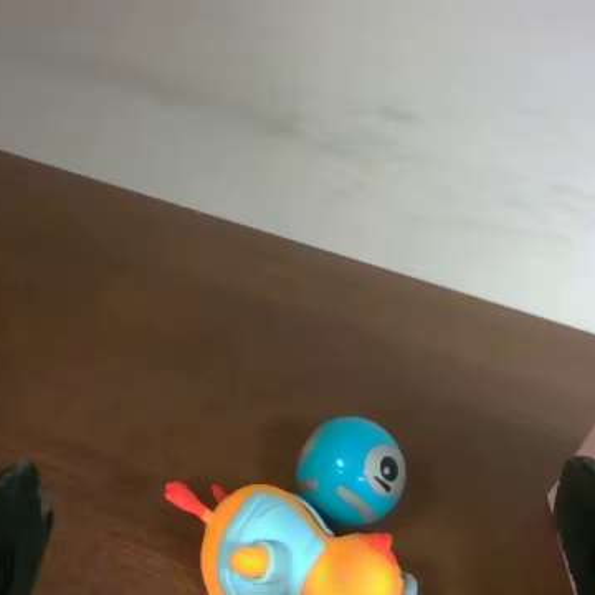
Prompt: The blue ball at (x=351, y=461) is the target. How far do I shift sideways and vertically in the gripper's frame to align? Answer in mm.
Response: Move the gripper 22mm right and 121mm down.

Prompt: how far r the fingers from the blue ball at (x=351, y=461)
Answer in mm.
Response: Close to 184mm.

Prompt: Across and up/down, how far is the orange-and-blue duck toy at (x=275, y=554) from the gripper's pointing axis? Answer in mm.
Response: It's 13mm left and 120mm down.

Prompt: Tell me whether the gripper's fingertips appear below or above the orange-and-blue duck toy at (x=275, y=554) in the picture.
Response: The gripper's fingertips appear above the orange-and-blue duck toy at (x=275, y=554) in the picture.

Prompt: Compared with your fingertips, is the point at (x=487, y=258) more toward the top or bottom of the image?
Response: The point at (x=487, y=258) is nearer the top of the image than the fingertips.

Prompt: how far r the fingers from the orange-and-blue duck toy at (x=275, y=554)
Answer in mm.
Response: Close to 145mm.

